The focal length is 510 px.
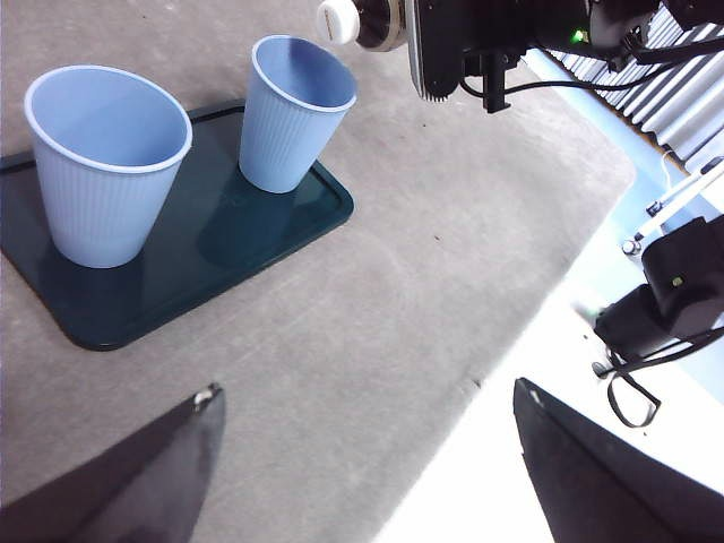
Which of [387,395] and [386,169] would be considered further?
[386,169]

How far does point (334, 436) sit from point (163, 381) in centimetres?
11.9

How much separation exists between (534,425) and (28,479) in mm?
278

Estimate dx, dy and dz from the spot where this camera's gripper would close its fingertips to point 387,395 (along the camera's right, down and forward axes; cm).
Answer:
(1.2, 6.6, 27.3)

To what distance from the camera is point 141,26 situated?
0.514 m

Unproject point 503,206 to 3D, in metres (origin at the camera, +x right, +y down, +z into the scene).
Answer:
(0.162, -0.080, 0.626)

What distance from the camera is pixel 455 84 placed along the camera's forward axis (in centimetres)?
33.3

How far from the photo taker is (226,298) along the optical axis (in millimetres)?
382

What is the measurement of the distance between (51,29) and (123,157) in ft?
0.704

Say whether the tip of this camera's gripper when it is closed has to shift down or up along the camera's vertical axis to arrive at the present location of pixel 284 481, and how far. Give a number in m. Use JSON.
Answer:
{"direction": "down", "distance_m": 0.103}

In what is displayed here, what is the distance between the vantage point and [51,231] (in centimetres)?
33.0

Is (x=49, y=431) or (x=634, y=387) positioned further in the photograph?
(x=634, y=387)

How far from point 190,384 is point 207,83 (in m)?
0.317

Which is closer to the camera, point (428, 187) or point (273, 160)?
point (273, 160)

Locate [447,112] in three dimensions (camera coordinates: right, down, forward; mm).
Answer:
(104, -216, 696)

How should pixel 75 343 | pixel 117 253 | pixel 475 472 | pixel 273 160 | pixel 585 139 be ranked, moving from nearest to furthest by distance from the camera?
pixel 75 343
pixel 117 253
pixel 475 472
pixel 273 160
pixel 585 139

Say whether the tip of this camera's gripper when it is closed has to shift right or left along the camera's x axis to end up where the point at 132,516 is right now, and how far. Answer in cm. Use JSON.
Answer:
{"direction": "left", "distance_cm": 4.0}

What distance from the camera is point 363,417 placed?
0.376m

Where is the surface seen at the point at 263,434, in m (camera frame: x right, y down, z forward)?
(-0.070, 0.107, 0.337)

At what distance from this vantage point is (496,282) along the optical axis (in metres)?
0.535

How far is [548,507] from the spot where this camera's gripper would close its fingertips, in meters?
0.043

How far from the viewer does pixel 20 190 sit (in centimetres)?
35.3

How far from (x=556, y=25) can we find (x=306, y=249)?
25.0 cm

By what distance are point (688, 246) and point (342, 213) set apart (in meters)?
0.313

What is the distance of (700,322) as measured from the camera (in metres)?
0.467

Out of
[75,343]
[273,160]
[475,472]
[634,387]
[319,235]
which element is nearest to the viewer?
[75,343]

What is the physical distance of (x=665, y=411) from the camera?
53.1 cm
